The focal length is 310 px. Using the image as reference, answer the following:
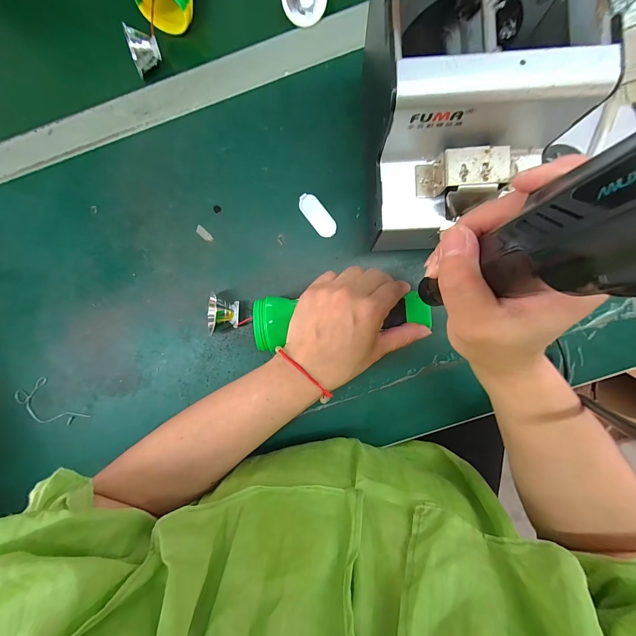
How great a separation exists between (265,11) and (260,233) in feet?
0.901

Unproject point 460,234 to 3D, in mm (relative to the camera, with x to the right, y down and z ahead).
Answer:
(71, -42, 156)

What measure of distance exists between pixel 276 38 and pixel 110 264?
30.2cm

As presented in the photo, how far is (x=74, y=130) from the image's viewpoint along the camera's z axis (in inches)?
13.60

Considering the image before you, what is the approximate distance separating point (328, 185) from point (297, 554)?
1.037ft

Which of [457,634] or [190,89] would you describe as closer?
[457,634]

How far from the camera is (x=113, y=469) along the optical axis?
0.257 meters

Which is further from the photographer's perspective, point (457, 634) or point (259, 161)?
point (259, 161)

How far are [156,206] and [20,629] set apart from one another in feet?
1.086

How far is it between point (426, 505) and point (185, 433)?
7.51 inches

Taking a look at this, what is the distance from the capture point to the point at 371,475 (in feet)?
0.813

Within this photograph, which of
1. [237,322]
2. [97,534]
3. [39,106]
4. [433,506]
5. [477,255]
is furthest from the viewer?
[39,106]

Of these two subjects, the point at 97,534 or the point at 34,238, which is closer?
the point at 97,534

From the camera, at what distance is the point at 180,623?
14.3cm

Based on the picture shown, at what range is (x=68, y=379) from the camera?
34.4cm

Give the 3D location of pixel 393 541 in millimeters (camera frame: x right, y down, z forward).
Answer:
(50, 148, 206)

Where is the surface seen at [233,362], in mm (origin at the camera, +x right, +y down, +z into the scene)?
(-90, 48, 334)

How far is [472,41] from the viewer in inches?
8.30

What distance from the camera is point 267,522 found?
206 millimetres

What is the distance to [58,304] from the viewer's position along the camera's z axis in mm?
345

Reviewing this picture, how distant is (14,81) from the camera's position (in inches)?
26.31

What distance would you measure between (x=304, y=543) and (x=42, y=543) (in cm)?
15.4

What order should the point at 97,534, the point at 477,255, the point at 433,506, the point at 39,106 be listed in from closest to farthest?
the point at 477,255 < the point at 97,534 < the point at 433,506 < the point at 39,106
